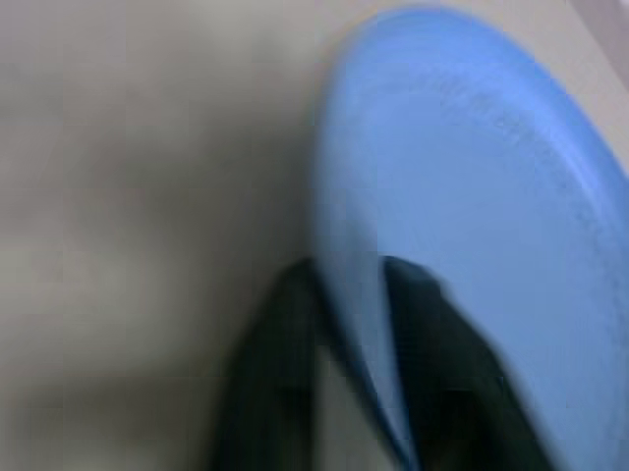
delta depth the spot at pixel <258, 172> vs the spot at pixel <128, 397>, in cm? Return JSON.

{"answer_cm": 3.0}

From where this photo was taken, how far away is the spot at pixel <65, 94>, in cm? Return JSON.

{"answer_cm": 8.7}

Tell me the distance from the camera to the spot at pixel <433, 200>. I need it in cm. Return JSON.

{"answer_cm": 14.1}

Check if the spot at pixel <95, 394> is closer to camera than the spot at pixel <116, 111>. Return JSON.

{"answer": true}

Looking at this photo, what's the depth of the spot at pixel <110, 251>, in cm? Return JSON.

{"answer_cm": 8.2}

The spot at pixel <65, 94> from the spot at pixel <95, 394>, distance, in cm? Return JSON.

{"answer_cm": 6.6}

